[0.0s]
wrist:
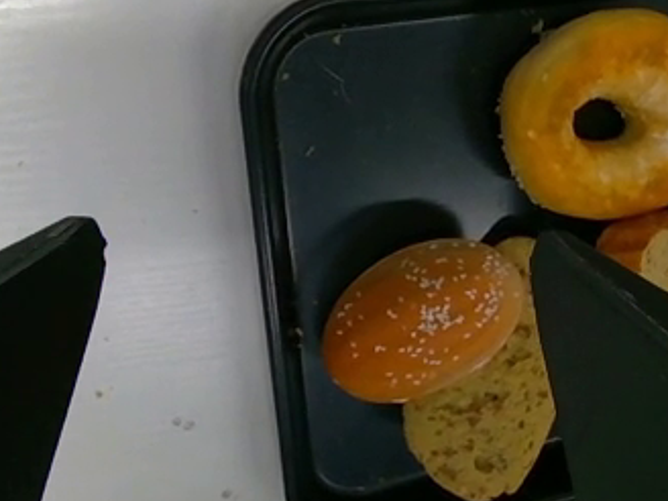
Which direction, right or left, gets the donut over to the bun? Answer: left
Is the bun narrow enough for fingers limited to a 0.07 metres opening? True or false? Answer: True
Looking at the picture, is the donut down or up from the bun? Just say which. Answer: up
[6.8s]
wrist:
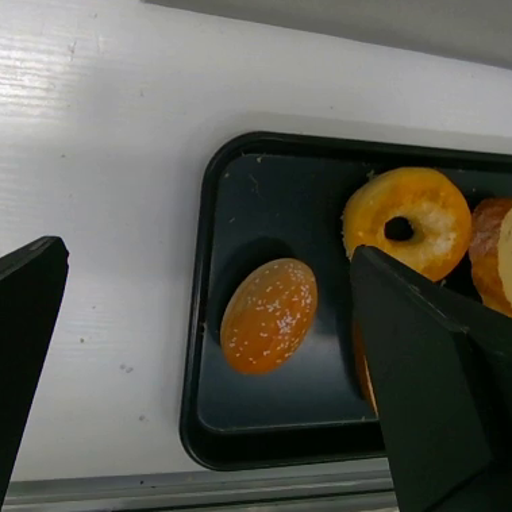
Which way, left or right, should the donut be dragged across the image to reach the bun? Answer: left
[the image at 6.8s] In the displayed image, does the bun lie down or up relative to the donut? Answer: down
